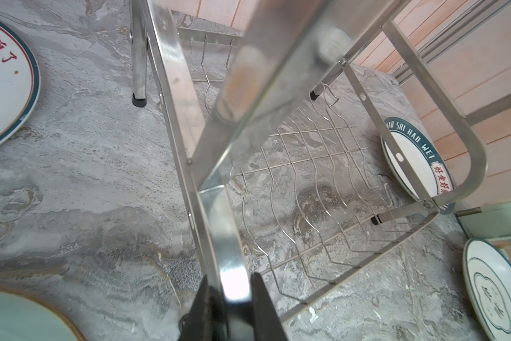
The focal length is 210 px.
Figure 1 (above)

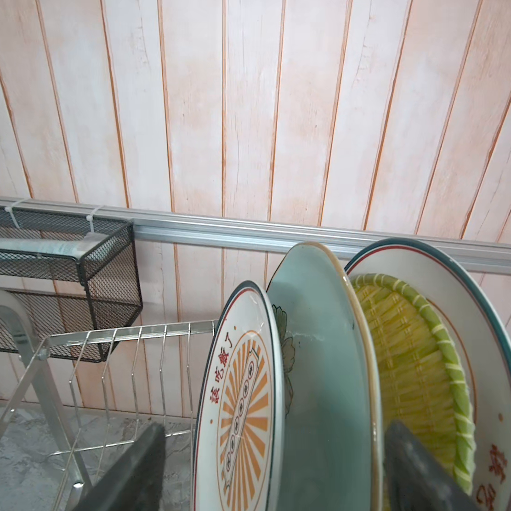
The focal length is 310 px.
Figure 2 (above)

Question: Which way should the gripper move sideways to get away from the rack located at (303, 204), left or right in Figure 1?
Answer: Left

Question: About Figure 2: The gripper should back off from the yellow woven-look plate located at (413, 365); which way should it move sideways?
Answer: Left

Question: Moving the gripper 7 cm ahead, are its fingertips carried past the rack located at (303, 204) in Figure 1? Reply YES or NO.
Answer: NO

